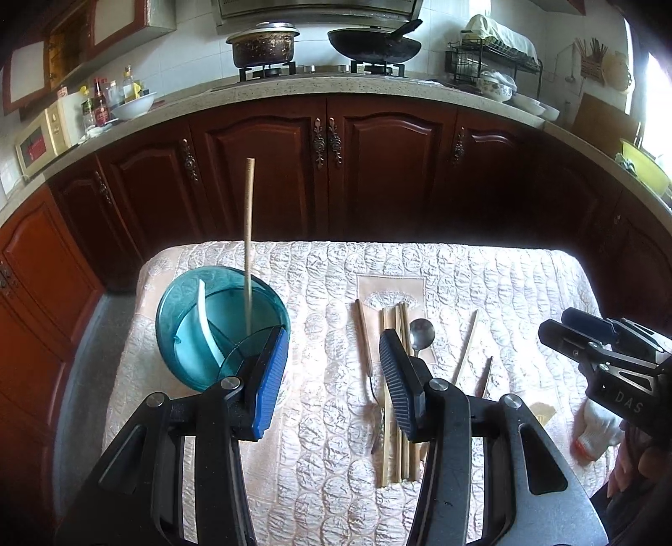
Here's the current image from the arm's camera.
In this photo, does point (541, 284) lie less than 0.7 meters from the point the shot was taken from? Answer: Yes
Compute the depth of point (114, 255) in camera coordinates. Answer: In camera coordinates, point (114, 255) has a depth of 0.848 meters.
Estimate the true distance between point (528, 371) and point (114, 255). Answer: A string stretched from point (528, 371) to point (114, 255) would measure 1.393 meters.
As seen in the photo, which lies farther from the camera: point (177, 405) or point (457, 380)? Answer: In this photo, of point (177, 405) and point (457, 380), the more distant one is point (457, 380).
